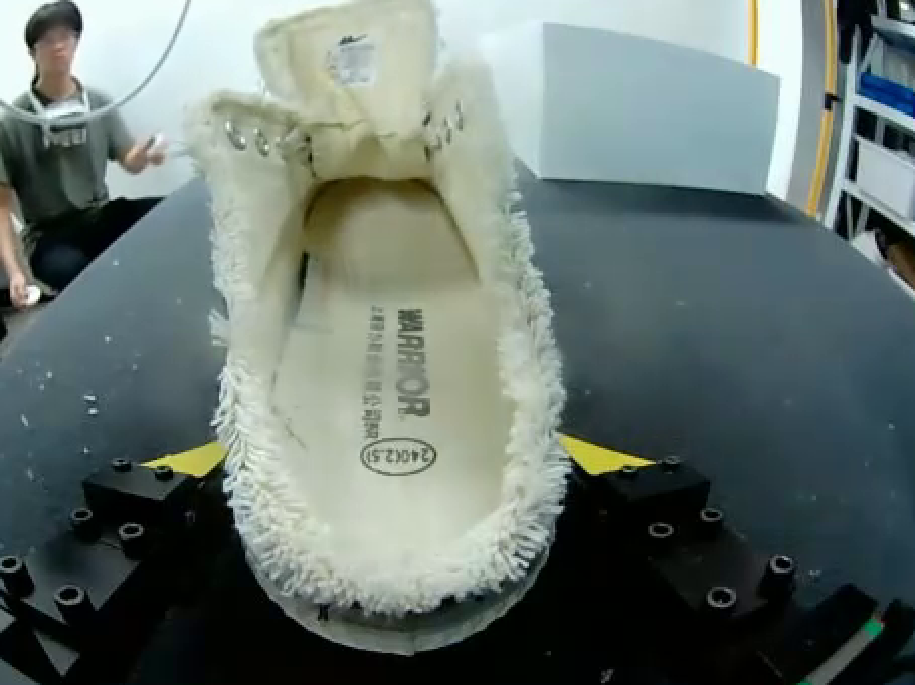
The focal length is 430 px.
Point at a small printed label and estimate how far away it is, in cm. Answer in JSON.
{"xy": [391, 457], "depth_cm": 9.9}
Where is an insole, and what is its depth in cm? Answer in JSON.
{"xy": [391, 406], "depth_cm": 11.3}
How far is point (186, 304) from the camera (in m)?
0.200
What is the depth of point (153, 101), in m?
1.261
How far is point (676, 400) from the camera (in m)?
0.127
